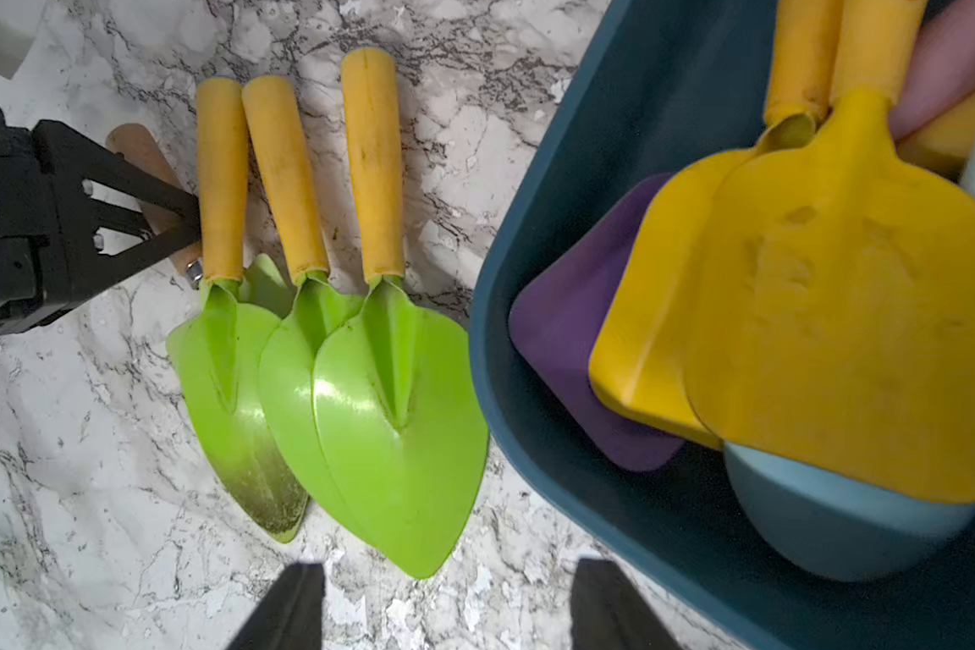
### I need the distance from the fingertips to the purple blade.
11.0 cm

### The wooden handle at [370, 66] within 50 cm of the fingers' ends? Reply YES or NO.
YES

### What's the straight-line gap from fingertip to the pink handle at [956, 52]?
20.0 cm

